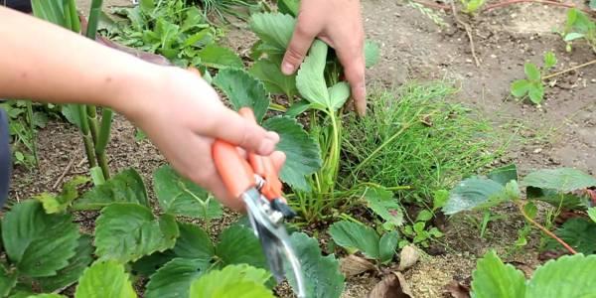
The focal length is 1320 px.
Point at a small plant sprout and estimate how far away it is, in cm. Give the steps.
Pixel: (533, 79)
Opposite edges: (521, 97), (553, 53)
Apparent size = √((553 - 521)² + (97 - 53)²) = 54 px
Physical size ≈ 6.3 cm
Depth = focal length · physical size / apparent size = 1320 · 6.3 / 54 = 154.0 cm
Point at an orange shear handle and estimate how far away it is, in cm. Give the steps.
Pixel: (244, 168)
Opposite edges: (221, 140), (273, 199)
Apparent size = √((273 - 221)² + (199 - 140)²) = 79 px
Physical size ≈ 5.9 cm
Depth = focal length · physical size / apparent size = 1320 · 5.9 / 79 = 98.6 cm
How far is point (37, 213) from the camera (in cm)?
116.6
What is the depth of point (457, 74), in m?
1.574
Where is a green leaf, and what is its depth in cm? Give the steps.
Pixel: (132, 232)
Opposite edges: (95, 233), (179, 231)
Apparent size = √((179 - 95)² + (233 - 231)²) = 84 px
Physical size ≈ 7.2 cm
Depth = focal length · physical size / apparent size = 1320 · 7.2 / 84 = 113.1 cm
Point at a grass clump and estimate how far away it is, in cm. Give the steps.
Pixel: (416, 141)
Opposite edges: (345, 145), (498, 137)
Apparent size = √((498 - 345)² + (145 - 137)²) = 153 px
Physical size ≈ 16.1 cm
Depth = focal length · physical size / apparent size = 1320 · 16.1 / 153 = 138.9 cm
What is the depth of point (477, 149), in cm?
139.7
